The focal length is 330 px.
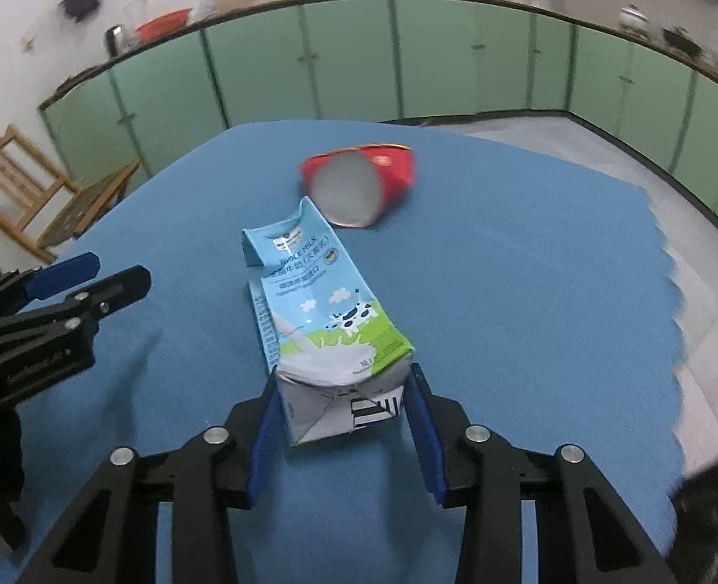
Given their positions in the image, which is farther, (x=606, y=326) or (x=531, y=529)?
(x=606, y=326)

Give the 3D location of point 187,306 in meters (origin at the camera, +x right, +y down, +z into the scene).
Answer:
(-0.110, 0.010, 0.192)

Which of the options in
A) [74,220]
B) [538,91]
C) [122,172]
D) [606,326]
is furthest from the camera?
[538,91]

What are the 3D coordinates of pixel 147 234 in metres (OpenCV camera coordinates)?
(-0.199, -0.054, 0.261)

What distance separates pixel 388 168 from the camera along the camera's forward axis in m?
0.23

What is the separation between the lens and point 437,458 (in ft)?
0.23

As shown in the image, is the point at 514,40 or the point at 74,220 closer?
the point at 74,220

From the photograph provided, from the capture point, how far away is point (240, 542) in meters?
0.10

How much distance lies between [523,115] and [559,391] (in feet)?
7.37

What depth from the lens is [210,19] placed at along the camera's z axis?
3.021 feet

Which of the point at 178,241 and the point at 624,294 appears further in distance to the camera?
the point at 178,241

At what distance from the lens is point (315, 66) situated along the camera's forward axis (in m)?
1.25

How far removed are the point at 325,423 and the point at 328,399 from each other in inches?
0.44

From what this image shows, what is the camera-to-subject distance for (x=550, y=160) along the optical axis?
27.5 centimetres

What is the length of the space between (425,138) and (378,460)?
1.010ft

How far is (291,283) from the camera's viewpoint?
156 millimetres

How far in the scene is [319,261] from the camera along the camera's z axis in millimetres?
158

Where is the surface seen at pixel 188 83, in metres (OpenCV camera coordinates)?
(-0.736, -0.913, 1.084)

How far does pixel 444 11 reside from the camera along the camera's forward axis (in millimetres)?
1151

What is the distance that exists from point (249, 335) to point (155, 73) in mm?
1494

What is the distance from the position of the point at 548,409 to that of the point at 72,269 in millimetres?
284

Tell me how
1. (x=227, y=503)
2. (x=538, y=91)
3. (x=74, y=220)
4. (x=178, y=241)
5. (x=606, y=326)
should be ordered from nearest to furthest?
1. (x=227, y=503)
2. (x=606, y=326)
3. (x=178, y=241)
4. (x=74, y=220)
5. (x=538, y=91)

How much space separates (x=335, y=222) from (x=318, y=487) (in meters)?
0.17
